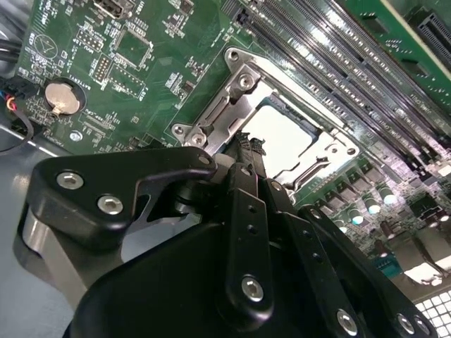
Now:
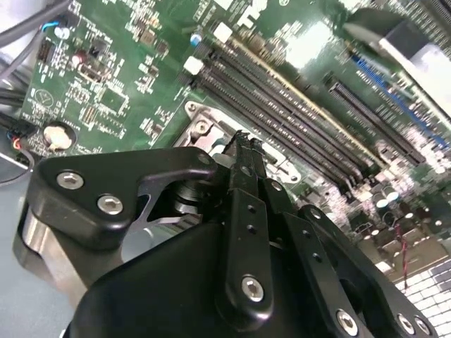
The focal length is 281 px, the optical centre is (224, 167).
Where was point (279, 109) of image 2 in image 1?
[344, 58]
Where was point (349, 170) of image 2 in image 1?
[422, 139]
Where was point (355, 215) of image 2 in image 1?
[419, 198]
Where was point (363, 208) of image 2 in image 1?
[428, 189]
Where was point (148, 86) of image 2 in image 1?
[179, 28]
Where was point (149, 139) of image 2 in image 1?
[176, 101]
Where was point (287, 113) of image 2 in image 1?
[355, 63]
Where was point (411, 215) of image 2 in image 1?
out of view
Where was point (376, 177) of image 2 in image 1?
out of view
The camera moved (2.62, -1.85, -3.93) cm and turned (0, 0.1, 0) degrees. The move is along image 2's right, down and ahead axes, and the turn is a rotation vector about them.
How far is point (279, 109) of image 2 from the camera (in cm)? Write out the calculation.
Same point in image 1: (344, 58)
Lens distortion: small
With the camera's turn undone = (344, 58) rotated by (0, -0.1, 0) degrees = (343, 58)
Disparity in x = 343 - 279 = 64 px
Pixels from centre = 343 - 224 = 119 px
Depth = (focal length · move right - pixels from centre · move ahead) / disparity = (281 · 2.62 - 119 · (-3.93)) / 64 = (736.22 - (-467.67)) / 64 = 1203.89 / 64 = 18.8 cm
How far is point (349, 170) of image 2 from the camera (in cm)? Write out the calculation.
Same point in image 1: (422, 139)
Lens distortion: small
With the camera's turn undone = (422, 139) rotated by (0, -0.1, 0) degrees = (421, 139)
Disparity in x = 421 - 349 = 72 px
Pixels from centre = 421 - 224 = 197 px
Depth = (focal length · move right - pixels from centre · move ahead) / disparity = (281 · 2.62 - 197 · (-3.93)) / 72 = (736.22 - (-774.21)) / 72 = 1510.43 / 72 = 21.0 cm
